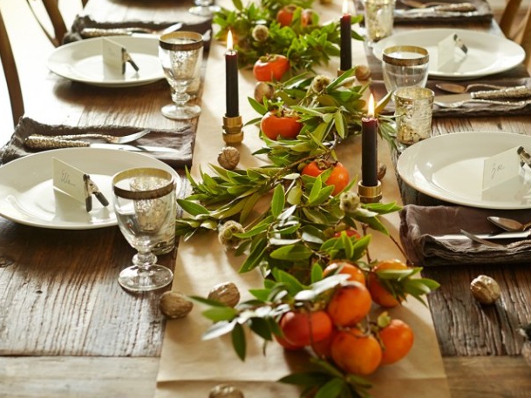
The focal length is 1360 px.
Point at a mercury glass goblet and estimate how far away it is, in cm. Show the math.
Location: (144, 223)
Edge pixels: (144, 168), (145, 290)
Size in pixels = √((145 − 144)² + (290 − 168)²) = 122 px
Physical size ≈ 14.9 cm
Depth = focal length × physical size ÷ size in pixels = 1360 × 14.9 ÷ 122 = 166.1 cm
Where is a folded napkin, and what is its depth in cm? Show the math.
Location: (149, 139)
Edge pixels: (11, 138), (193, 143)
Size in pixels = √((193 − 11)² + (143 − 138)²) = 182 px
Physical size ≈ 27.6 cm
Depth = focal length × physical size ÷ size in pixels = 1360 × 27.6 ÷ 182 = 206.2 cm
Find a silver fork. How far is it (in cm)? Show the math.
Location: (102, 137)
Edge pixels: (35, 136), (151, 131)
Size in pixels = √((151 − 35)² + (136 − 131)²) = 116 px
Physical size ≈ 17.7 cm
Depth = focal length × physical size ÷ size in pixels = 1360 × 17.7 ÷ 116 = 207.5 cm
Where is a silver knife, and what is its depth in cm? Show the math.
Location: (64, 143)
Edge pixels: (24, 141), (178, 151)
Size in pixels = √((178 − 24)² + (151 − 141)²) = 154 px
Physical size ≈ 22.9 cm
Depth = focal length × physical size ÷ size in pixels = 1360 × 22.9 ÷ 154 = 202.2 cm
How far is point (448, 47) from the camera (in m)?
2.42
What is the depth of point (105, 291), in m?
1.69
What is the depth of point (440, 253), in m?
1.71
